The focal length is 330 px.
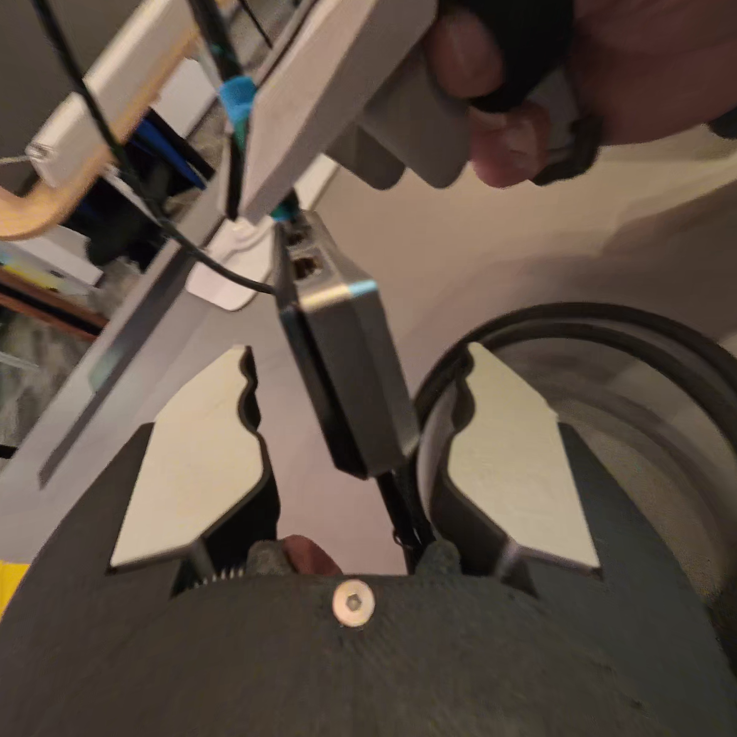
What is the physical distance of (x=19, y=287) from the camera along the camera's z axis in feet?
6.257

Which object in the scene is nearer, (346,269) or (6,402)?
(346,269)

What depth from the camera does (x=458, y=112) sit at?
10.2cm

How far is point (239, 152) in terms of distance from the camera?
0.100m

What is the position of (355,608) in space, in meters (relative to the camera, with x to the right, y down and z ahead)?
(-0.002, 0.037, 0.052)

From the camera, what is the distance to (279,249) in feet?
0.256

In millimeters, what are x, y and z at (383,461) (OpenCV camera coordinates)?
(2, 16, 58)

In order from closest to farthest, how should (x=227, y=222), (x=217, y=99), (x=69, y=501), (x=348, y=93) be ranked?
(x=348, y=93), (x=69, y=501), (x=227, y=222), (x=217, y=99)

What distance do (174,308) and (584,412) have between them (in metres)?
0.472

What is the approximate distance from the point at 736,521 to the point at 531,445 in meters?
0.106

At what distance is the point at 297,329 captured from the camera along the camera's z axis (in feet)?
0.159

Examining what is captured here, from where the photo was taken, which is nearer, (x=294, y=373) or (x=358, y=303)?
(x=358, y=303)

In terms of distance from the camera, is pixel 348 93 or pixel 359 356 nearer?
pixel 359 356

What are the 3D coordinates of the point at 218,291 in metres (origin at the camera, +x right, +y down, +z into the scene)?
(-0.179, -0.092, 0.389)

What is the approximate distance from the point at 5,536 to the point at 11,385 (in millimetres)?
4474

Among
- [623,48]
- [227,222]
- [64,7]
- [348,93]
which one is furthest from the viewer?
[227,222]

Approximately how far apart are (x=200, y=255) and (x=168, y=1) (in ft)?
0.620

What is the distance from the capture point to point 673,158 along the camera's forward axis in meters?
0.190

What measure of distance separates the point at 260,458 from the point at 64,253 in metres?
4.214

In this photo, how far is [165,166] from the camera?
5.018ft

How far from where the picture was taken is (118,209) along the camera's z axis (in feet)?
5.051

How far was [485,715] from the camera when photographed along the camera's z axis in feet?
0.130

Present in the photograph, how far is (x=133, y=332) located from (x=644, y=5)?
0.577 m
